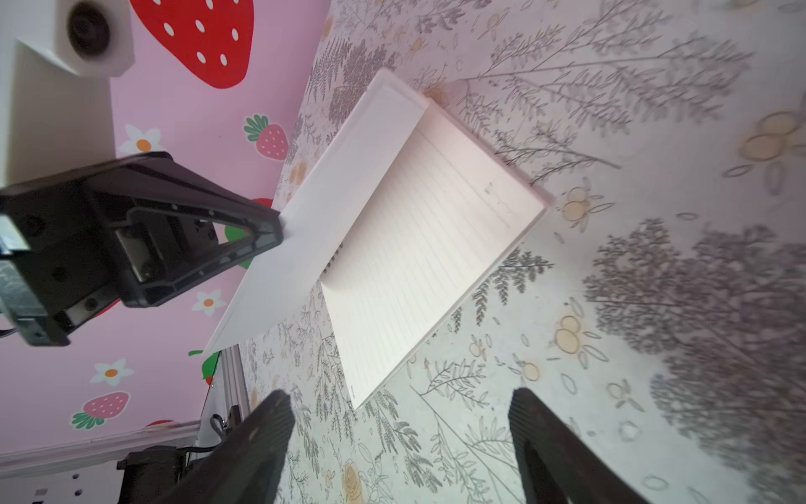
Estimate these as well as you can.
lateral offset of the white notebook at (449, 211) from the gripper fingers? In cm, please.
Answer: 3.6 centimetres to the right.
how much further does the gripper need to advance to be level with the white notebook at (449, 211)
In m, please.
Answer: 0.133 metres.
